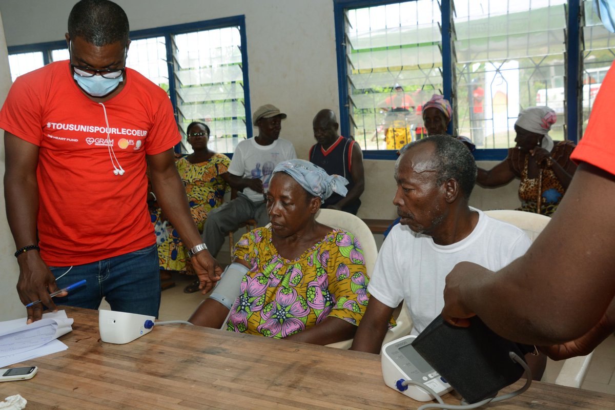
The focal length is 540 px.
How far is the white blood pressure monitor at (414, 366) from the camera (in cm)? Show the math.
Edge pixels: (388, 342), (429, 401)
Actual size: about 16.1 cm
Apparent size = sqrt((429 - 388)^2 + (401 - 342)^2) = 72 px
Depth = focal length * actual size / apparent size = 540 * 16.1 / 72 = 120.8 cm
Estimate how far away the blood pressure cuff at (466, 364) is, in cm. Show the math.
Edge pixels: (438, 316), (512, 384)
Actual size: about 20.2 cm
Apparent size = sqrt((512 - 438)^2 + (384 - 316)^2) = 100 px
Depth = focal length * actual size / apparent size = 540 * 20.2 / 100 = 109.1 cm
